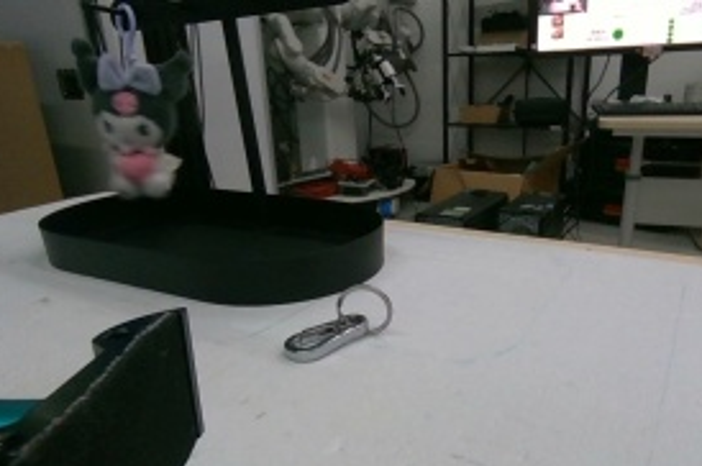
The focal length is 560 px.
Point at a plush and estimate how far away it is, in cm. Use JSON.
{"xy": [137, 90], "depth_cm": 45.1}
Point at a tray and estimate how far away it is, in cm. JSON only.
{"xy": [219, 247], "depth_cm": 46.1}
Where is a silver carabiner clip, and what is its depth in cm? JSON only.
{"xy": [336, 334], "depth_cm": 28.8}
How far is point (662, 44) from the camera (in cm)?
149.2
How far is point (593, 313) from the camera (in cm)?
31.7
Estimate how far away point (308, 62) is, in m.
2.72
